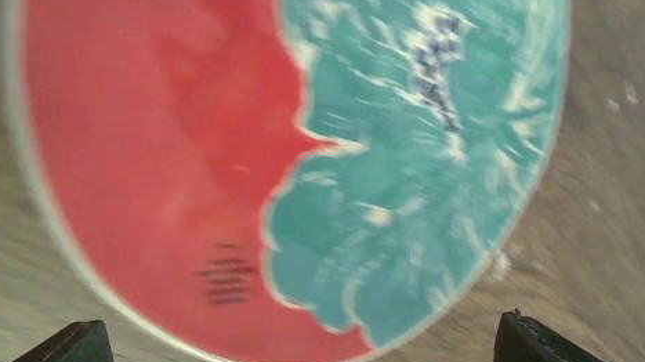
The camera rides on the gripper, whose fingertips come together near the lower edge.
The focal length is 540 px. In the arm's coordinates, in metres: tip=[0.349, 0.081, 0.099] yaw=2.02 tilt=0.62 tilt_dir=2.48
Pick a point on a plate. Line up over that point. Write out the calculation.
Plate: at (283, 39)
Where the gripper would land: (170, 241)
Gap right in the picture ≈ 0.045 m
Gap up in the picture ≈ 0.057 m
Picture right, in the arm's axes = (cos(yaw), sin(yaw)) = (cos(2.02), sin(2.02)) = (-0.434, 0.901)
Picture up, in the arm's axes = (-sin(yaw), cos(yaw)) = (-0.901, -0.434)
Move = gap right · picture right + gap up · picture up = 0.045 · (-0.434, 0.901) + 0.057 · (-0.901, -0.434) = (-0.071, 0.016) m
Goal = tip + move = (0.349, 0.081) + (-0.071, 0.016) = (0.278, 0.097) m
Length of the move = √((-0.071)² + 0.016²) = 0.073 m
Lined up to begin with (within 0.02 m)? 0.073 ≥ 0.02, so no
